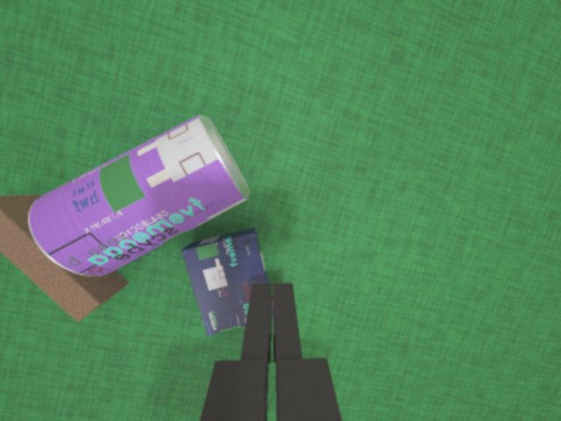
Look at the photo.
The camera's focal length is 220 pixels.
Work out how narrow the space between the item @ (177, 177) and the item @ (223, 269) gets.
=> 1.2 cm.
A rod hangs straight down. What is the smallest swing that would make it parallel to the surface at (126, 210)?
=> 81°.
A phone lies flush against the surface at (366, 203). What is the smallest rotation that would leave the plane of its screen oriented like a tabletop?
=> 0°.
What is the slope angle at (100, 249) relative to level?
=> 32°.
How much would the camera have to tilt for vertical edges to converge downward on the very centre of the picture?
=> 8°.
